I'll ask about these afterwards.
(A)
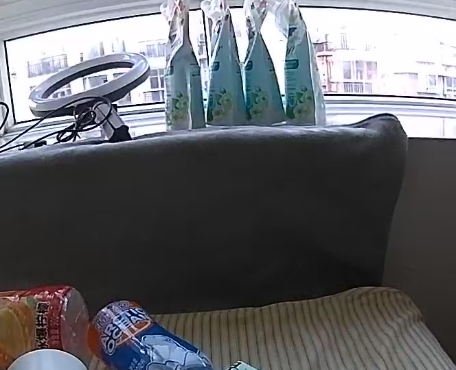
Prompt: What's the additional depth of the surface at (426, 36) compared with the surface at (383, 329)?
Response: 33.0in

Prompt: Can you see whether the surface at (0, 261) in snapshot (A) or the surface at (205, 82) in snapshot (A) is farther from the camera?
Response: the surface at (205, 82) in snapshot (A)

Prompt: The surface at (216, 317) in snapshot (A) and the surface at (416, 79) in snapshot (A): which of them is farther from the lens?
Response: the surface at (416, 79) in snapshot (A)

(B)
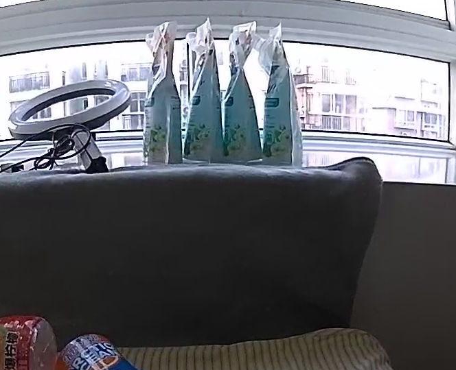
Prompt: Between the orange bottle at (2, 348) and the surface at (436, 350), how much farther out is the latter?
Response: 9.8in

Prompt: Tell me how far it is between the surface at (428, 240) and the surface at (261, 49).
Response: 14.4in

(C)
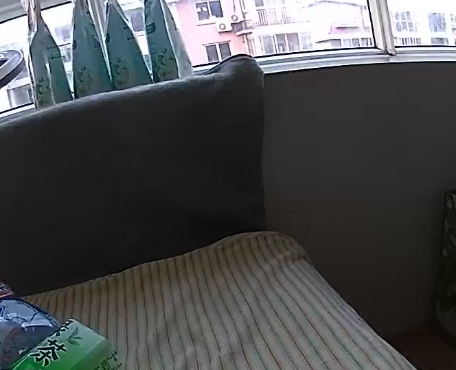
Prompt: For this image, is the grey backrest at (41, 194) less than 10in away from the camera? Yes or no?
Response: no

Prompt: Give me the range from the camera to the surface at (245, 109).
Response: 18.4in

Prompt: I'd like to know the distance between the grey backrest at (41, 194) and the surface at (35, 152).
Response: 1.9in

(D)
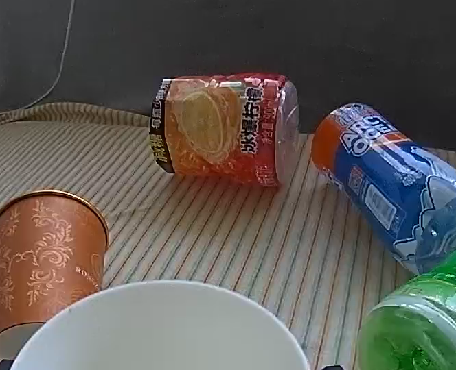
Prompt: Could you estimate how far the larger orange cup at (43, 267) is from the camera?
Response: 6.9in

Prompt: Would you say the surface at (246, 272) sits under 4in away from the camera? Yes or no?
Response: no

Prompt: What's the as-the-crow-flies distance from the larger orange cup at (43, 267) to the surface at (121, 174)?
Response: 7.2in

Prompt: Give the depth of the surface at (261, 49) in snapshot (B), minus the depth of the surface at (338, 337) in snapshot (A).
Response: 9.9in

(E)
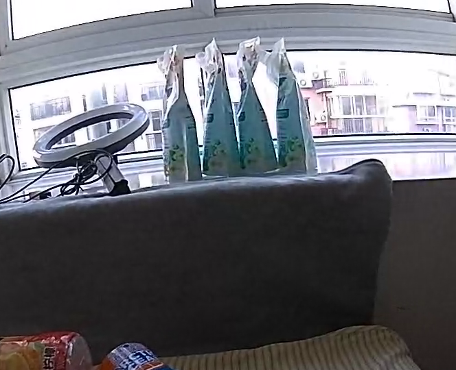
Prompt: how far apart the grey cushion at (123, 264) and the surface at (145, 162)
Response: 24.7in

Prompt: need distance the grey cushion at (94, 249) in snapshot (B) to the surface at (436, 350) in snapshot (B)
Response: 20.1in

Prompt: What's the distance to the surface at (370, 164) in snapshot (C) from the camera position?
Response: 20.9in

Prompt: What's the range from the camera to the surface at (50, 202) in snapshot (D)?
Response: 8.2in

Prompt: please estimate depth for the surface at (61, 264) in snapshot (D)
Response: 7.2in

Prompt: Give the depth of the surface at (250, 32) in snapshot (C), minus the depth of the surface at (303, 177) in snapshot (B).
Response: 29.7in

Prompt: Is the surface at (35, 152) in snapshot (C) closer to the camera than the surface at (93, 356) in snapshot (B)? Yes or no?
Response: no

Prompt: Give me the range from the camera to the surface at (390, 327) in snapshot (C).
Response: 24.0in

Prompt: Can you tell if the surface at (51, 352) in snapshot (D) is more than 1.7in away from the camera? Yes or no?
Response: yes

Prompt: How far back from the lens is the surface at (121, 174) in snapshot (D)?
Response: 13.9in

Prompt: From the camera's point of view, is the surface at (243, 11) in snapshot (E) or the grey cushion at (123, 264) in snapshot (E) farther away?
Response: the surface at (243, 11) in snapshot (E)

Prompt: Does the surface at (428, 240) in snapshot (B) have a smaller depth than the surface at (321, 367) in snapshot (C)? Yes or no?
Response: no

